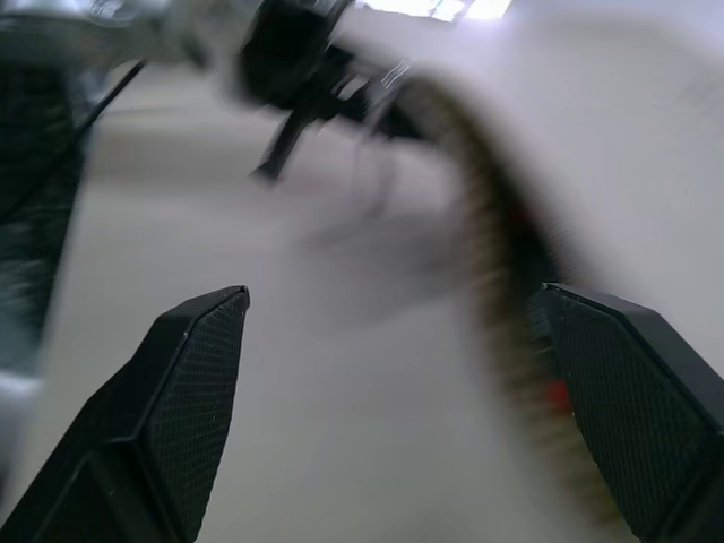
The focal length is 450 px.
In this image, the depth of the point at (x=316, y=96) is roughly 249 mm.
The depth of the point at (x=646, y=358) is 66 mm.
Seen from the camera, the point at (x=709, y=376) lies at a depth of 61 mm.
Depth-wise, of the point at (x=291, y=109) and the point at (x=661, y=508), the nearer is the point at (x=661, y=508).
From the look of it, the point at (x=153, y=365) is 64 mm from the camera.
distance from the point at (x=206, y=371) to the point at (x=316, y=96) is roughly 209 mm
The point at (x=206, y=371) appears at a camera distance of 73 mm.
